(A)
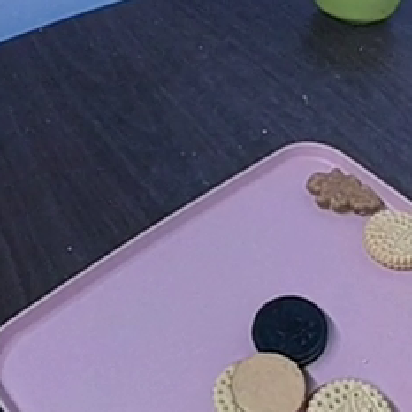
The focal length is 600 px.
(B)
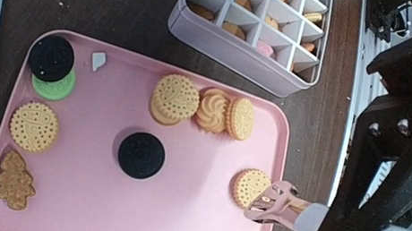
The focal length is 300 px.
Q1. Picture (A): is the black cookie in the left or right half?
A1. right

